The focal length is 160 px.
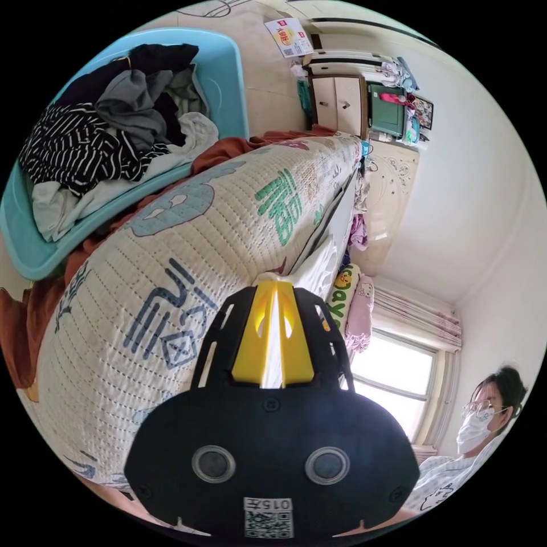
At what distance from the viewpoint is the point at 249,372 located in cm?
6.3

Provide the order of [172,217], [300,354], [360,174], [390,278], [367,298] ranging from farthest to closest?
[390,278]
[367,298]
[360,174]
[172,217]
[300,354]

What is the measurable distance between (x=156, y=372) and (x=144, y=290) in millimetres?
80

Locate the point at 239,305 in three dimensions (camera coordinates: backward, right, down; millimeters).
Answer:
(-96, -22, 16)

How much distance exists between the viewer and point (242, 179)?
0.648 ft

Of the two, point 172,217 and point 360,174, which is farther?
point 360,174

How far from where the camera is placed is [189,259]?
144 millimetres

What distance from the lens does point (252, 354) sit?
71mm

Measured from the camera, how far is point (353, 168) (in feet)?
2.81

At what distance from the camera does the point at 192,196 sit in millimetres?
162

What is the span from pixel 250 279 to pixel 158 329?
129mm

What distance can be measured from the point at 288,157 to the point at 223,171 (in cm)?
15.4

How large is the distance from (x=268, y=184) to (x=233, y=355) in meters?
0.23

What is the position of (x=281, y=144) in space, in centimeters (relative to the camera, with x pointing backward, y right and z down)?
(-31.9, 1.4, -34.0)

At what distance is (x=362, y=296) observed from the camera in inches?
70.97

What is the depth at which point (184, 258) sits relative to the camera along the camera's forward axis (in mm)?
141

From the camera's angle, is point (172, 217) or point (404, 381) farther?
point (404, 381)

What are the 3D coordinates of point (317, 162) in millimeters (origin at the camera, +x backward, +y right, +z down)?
(-360, 115, -318)

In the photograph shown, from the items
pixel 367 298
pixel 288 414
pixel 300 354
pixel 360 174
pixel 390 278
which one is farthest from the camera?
pixel 390 278

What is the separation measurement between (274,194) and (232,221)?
96 mm

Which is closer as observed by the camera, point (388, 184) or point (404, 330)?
point (388, 184)

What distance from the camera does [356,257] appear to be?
8.513 feet
